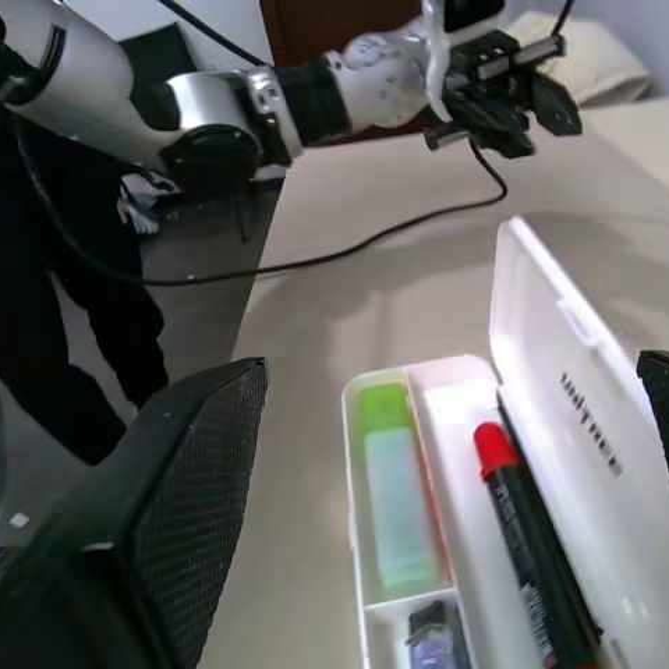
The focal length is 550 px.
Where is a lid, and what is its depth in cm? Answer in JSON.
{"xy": [573, 393], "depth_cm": 22.1}
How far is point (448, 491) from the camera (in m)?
0.259
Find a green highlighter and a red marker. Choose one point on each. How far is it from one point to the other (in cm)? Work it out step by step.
Green highlighter: at (402, 528), depth ≈ 24.8 cm
Red marker: at (563, 647), depth ≈ 19.4 cm
Difference across the image ≈ 6.3 cm
Depth difference = 24.8 − 19.4 = 5.4 cm
Total distance = √(difference across the image² + depth difference²) = √(6.3² + 5.4²) = 8.3 cm
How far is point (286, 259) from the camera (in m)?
0.462
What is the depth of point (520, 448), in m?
0.265
